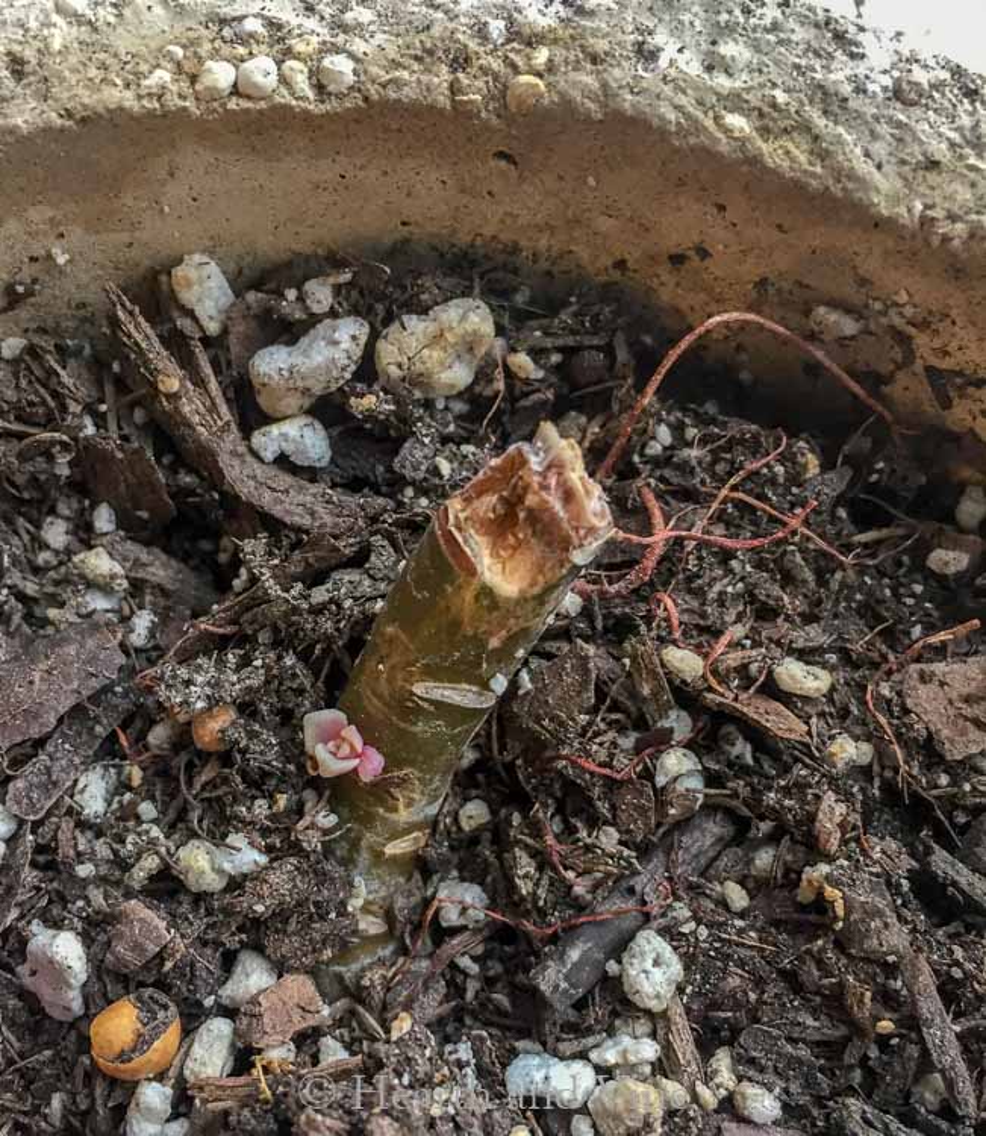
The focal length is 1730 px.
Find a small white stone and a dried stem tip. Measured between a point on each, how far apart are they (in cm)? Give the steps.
Small white stone: pixel (435, 349), depth ≈ 9.9 cm
Dried stem tip: pixel (461, 636), depth ≈ 8.3 cm
Difference across the image ≈ 1.6 cm
Depth difference = 9.9 - 8.3 = 1.6 cm
Distance = √(difference across the image² + depth difference²) = √(1.6² + 1.6²) = 2.3 cm
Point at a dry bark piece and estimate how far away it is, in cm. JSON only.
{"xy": [224, 438], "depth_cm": 9.9}
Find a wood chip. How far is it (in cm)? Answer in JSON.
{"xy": [759, 714], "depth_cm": 9.6}
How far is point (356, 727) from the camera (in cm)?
9.1
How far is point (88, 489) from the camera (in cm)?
10.0
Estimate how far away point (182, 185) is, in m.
0.096
